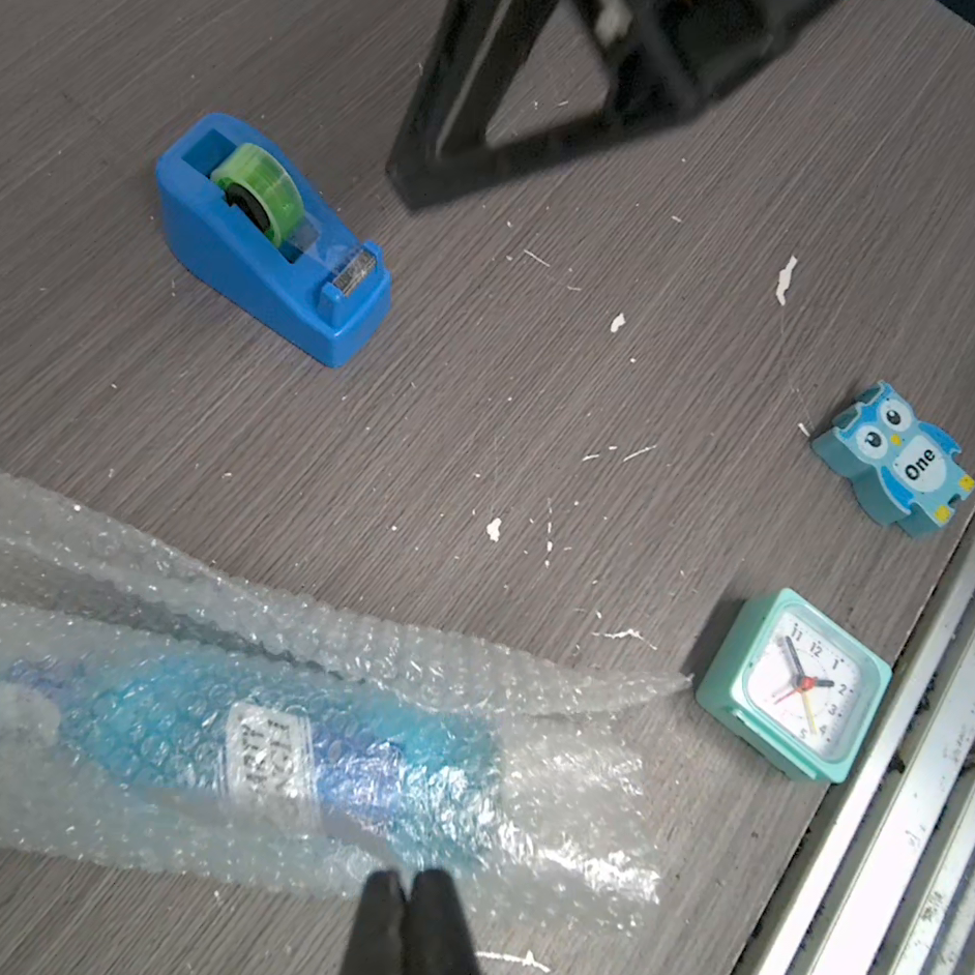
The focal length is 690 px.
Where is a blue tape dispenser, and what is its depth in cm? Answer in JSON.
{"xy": [257, 234], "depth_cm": 32.8}
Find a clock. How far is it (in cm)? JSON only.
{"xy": [795, 683], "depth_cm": 31.1}
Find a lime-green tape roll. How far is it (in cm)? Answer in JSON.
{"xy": [249, 170], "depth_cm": 31.9}
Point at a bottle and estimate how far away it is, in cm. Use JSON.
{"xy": [215, 731], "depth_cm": 23.8}
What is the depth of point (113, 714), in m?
0.236
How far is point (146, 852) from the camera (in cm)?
24.2
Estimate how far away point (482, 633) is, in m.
0.324
